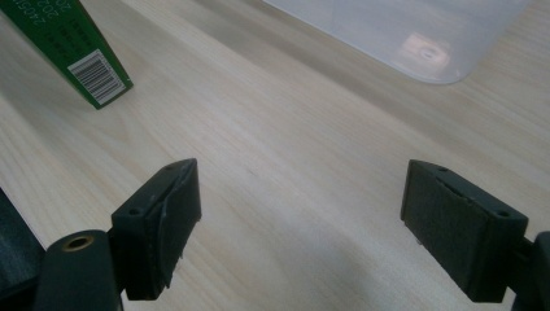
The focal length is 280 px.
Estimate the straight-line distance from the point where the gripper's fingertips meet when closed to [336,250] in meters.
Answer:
0.05

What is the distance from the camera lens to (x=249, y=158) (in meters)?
0.16

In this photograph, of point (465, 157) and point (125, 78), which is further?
point (125, 78)

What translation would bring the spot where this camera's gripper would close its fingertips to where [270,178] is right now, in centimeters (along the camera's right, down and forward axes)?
(-1.1, 0.4, 4.3)

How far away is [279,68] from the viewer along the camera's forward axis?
0.19m

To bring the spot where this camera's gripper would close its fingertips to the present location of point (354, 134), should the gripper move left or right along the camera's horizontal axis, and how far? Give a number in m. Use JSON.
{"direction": "right", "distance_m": 0.038}

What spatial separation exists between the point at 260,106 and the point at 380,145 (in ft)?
0.25

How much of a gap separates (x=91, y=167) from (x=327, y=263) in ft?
0.48

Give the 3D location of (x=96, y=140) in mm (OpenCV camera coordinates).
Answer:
(-112, -10, 176)

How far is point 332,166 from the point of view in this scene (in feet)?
0.51

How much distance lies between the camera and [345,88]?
7.00 inches

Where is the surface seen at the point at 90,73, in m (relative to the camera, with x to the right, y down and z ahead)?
(-0.113, -0.051, 0.172)

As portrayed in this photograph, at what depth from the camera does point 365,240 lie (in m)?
0.14

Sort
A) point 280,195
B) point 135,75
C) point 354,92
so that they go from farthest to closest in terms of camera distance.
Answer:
1. point 135,75
2. point 354,92
3. point 280,195

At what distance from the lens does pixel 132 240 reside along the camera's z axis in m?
0.06

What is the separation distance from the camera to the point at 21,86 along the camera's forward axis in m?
0.20

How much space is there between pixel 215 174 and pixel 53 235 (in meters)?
0.09

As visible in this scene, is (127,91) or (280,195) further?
(127,91)

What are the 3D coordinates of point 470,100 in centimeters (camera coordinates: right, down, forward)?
(11.8, -3.4, 16.8)

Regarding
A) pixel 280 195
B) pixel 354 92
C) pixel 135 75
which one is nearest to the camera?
pixel 280 195

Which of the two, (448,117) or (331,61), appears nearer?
(448,117)

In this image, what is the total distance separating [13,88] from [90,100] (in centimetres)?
7.2

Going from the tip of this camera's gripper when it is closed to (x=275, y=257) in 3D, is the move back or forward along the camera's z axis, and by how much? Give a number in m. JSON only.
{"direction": "forward", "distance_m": 0.025}

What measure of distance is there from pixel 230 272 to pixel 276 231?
1.18 inches

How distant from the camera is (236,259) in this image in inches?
5.45

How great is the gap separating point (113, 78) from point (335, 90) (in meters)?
0.14

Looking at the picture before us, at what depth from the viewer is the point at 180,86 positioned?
0.622ft
